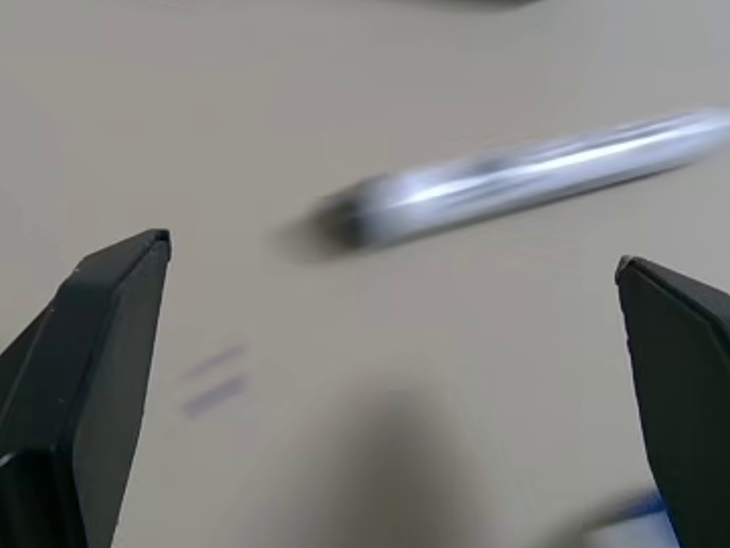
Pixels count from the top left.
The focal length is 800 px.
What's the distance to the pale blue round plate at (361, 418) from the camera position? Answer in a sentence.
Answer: I can't tell, because I don't see any pale blue round plate.
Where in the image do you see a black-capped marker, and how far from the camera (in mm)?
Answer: (536, 172), 214 mm
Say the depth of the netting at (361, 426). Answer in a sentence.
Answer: The camera can't see the netting from here.
